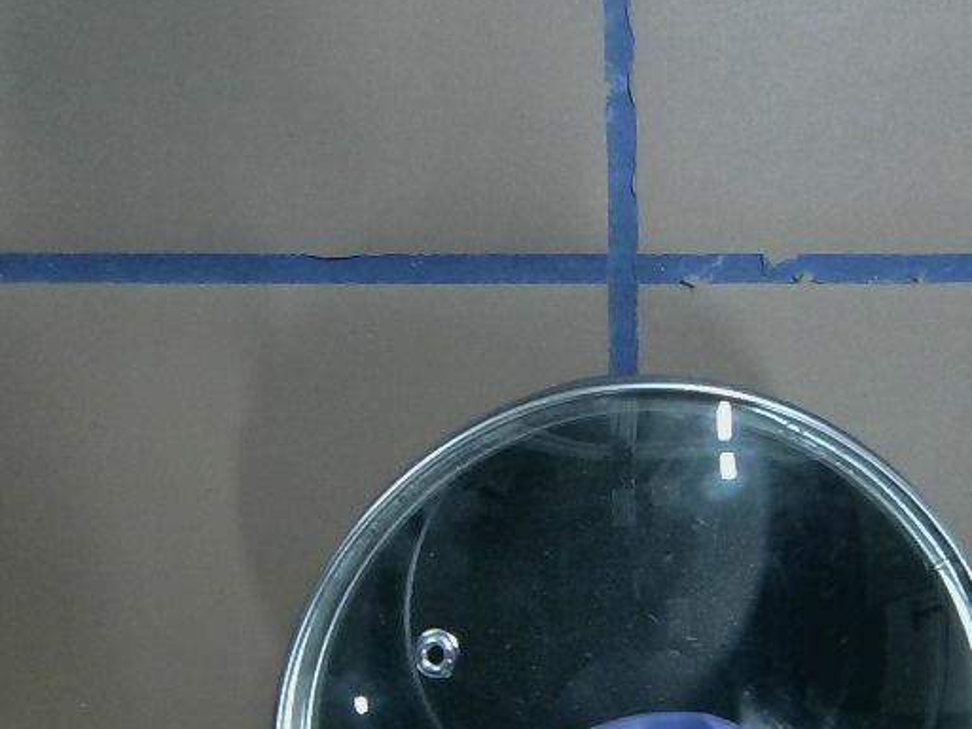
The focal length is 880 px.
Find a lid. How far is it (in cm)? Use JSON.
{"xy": [667, 601], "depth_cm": 25.9}
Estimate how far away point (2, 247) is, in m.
0.289
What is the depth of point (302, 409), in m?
0.293
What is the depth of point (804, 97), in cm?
29.6
